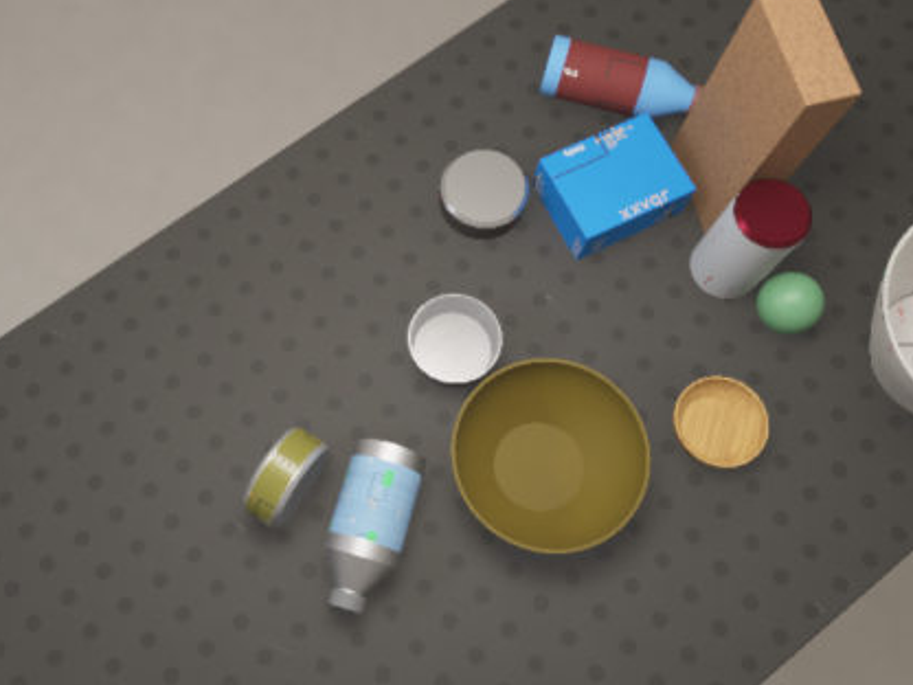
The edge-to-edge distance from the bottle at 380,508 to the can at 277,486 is 21 millimeters.
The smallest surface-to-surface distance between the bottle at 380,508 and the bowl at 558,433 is 26 millimeters.
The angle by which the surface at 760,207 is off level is 0 degrees.
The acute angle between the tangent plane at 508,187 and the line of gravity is 90 degrees.
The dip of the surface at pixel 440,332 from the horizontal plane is 0 degrees.
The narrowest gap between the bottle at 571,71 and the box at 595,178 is 13 millimeters.
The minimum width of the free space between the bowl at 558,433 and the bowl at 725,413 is 49 millimeters.
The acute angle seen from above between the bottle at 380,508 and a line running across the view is 75 degrees.
